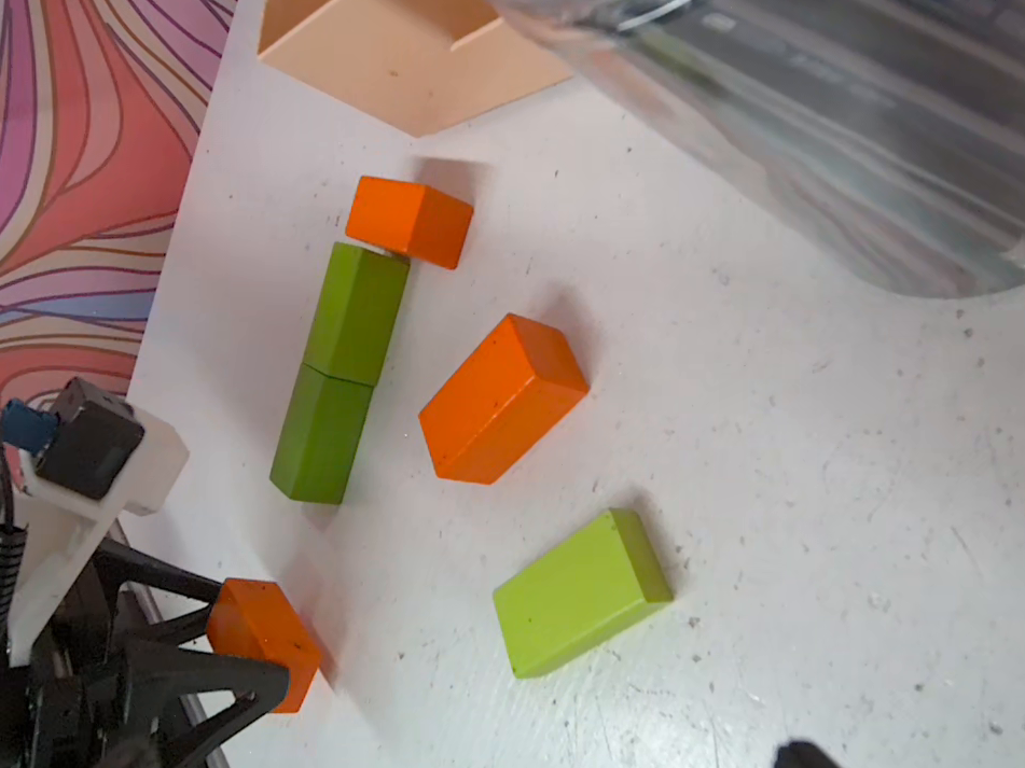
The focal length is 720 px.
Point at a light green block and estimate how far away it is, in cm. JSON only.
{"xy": [589, 588], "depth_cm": 23.2}
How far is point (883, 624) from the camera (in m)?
0.182
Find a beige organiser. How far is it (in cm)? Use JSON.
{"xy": [381, 31], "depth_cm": 28.3}
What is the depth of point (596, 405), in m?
0.262
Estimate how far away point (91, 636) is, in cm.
28.0
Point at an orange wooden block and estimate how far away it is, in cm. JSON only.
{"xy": [251, 628], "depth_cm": 33.6}
